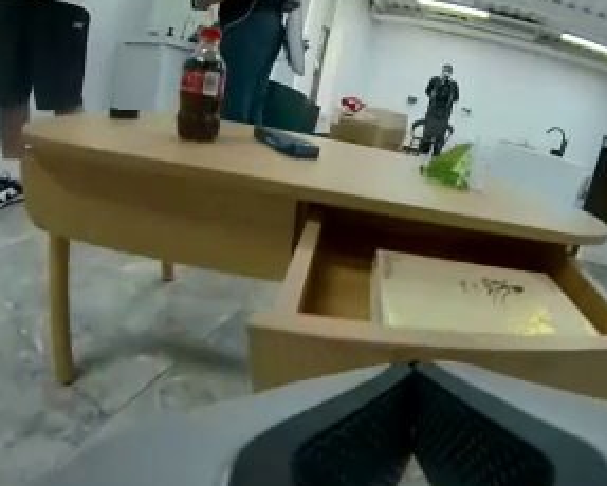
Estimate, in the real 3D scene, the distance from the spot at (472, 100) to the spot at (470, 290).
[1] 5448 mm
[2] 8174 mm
1
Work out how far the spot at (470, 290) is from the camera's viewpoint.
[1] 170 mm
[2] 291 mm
2
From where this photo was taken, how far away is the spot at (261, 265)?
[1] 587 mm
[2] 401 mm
2
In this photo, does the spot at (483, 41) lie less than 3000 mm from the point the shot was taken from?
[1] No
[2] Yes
1
